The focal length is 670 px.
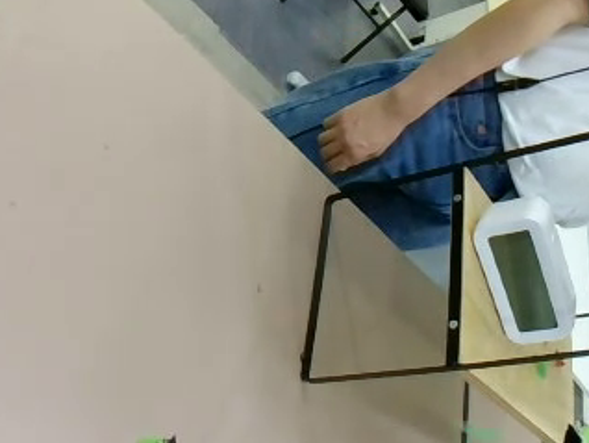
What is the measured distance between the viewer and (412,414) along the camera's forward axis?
31.08 inches

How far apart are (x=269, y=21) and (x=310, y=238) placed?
1.922m

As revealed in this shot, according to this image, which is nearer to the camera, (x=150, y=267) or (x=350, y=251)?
(x=150, y=267)

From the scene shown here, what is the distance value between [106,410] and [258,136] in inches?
12.36

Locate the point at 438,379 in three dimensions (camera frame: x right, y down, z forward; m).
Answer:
(0.192, 0.209, 0.867)

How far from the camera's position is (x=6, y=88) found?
0.421m

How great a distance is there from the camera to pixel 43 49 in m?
0.454

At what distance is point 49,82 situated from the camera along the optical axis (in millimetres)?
452

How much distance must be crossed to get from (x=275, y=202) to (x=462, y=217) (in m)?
0.178

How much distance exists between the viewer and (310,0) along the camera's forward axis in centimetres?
274.9

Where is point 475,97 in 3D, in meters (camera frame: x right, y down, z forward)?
(0.245, -0.170, 0.883)

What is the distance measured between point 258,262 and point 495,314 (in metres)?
0.229

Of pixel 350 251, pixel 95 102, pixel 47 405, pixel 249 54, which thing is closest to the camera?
pixel 47 405

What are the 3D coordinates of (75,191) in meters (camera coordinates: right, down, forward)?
(-0.154, -0.022, 0.454)

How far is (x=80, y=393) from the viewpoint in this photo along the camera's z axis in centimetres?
42.0

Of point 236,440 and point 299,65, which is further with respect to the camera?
point 299,65

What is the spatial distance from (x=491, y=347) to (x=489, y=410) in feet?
1.554

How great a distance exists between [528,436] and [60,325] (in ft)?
3.264

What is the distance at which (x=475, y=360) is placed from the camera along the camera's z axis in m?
0.558

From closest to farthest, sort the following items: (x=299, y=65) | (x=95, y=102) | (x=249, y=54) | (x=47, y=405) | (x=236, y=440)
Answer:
(x=47, y=405) → (x=95, y=102) → (x=236, y=440) → (x=249, y=54) → (x=299, y=65)

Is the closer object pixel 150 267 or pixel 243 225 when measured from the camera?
pixel 150 267

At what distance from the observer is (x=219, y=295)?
1.823ft

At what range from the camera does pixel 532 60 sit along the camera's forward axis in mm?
832
